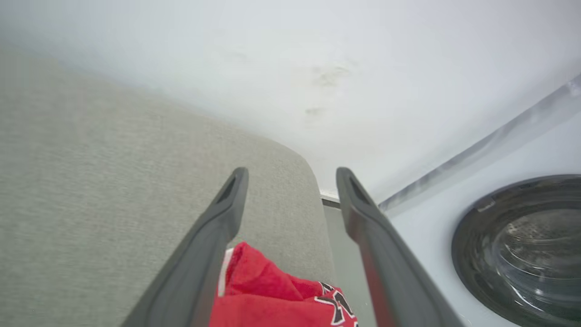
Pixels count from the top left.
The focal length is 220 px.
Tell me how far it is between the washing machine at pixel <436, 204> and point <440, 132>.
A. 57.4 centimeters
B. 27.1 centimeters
B

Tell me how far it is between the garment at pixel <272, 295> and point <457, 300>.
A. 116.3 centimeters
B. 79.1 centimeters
B

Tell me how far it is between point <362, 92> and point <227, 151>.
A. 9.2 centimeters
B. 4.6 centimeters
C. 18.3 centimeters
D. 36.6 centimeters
D

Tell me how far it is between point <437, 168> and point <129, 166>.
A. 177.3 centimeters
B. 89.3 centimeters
B

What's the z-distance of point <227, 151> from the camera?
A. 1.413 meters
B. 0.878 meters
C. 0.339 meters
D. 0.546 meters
C

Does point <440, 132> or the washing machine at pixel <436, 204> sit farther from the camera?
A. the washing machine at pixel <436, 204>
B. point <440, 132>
A

